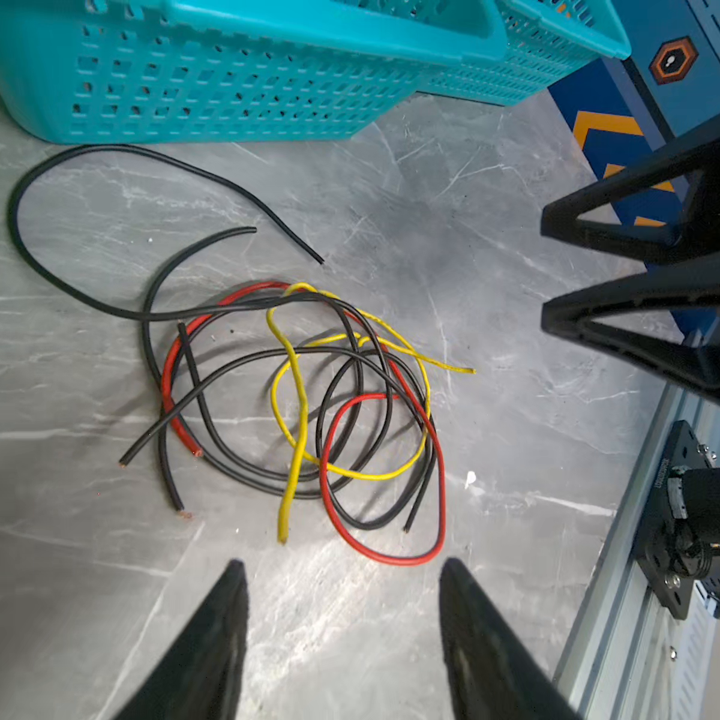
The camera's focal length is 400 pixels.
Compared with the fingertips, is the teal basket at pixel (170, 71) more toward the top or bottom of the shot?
top
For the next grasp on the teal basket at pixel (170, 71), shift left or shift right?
left
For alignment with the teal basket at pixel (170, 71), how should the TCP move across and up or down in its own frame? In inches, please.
2.6 in to the left / 4.3 in up
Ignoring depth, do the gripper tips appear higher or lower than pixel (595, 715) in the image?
higher
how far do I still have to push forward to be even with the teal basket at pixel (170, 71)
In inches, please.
about 4.7 in
